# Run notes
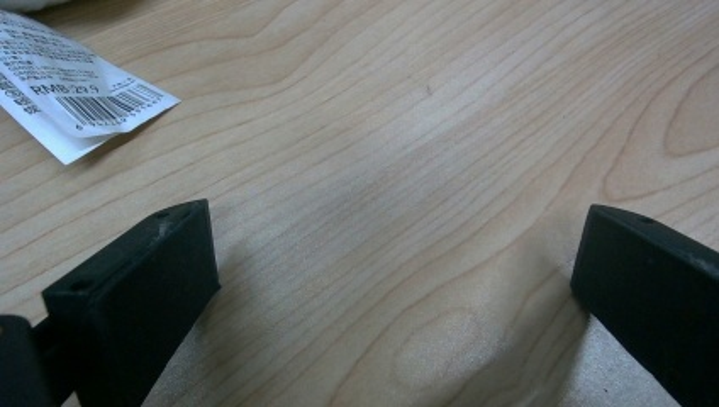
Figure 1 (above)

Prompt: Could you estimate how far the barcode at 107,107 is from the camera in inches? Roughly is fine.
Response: ~4 in.

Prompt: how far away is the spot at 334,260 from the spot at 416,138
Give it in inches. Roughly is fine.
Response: ~2 in.

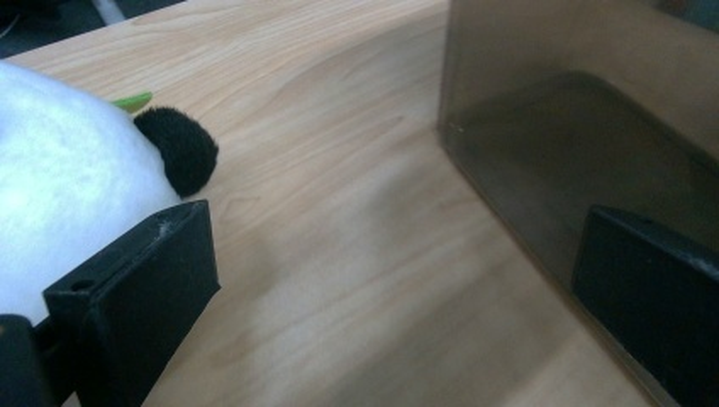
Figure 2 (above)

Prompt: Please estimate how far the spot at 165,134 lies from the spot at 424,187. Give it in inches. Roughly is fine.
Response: ~5 in.

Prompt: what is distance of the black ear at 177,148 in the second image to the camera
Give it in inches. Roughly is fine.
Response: ~5 in.

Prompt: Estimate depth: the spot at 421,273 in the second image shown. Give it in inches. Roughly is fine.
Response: ~6 in.

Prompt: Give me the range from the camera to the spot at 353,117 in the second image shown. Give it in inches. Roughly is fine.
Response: ~8 in.

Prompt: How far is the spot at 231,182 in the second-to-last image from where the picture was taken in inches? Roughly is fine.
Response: ~4 in.

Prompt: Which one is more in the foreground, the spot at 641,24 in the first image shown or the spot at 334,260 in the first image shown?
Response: The spot at 334,260 in the first image shown.

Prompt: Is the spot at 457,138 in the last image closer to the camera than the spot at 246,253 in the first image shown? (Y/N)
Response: N.

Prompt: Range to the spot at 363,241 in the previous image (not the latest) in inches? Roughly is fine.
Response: ~4 in.

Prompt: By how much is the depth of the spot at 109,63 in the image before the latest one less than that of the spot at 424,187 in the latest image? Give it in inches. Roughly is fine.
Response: 2 in.

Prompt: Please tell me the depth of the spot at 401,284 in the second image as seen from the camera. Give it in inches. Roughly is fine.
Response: ~6 in.

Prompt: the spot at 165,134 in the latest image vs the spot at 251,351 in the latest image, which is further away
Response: The spot at 251,351 in the latest image.

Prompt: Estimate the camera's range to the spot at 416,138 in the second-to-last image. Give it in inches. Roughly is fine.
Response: ~5 in.

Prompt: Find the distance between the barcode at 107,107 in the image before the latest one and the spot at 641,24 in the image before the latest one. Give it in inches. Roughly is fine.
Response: ~7 in.

